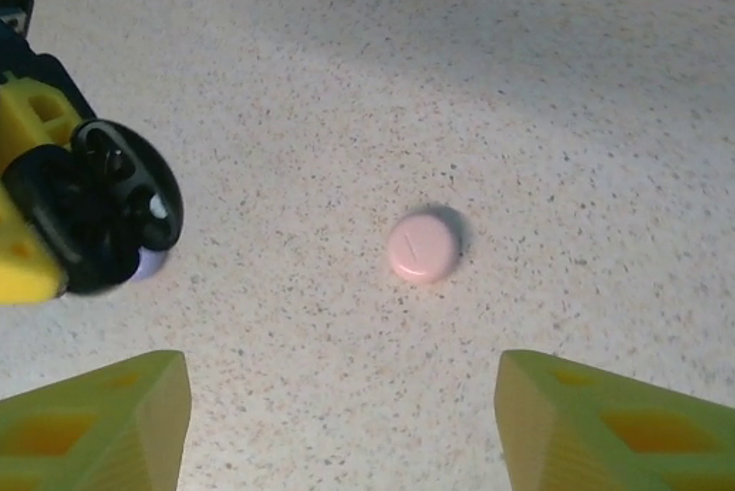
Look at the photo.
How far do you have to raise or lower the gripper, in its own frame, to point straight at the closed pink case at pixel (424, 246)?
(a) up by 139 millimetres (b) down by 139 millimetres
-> (b) down by 139 millimetres
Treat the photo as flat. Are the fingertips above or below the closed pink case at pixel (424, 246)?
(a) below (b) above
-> (a) below
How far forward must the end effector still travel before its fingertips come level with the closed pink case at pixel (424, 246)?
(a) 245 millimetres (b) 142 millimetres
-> (a) 245 millimetres
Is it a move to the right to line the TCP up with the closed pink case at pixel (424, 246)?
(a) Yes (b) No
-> (a) Yes
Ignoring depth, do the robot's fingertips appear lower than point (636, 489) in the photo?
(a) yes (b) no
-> (b) no
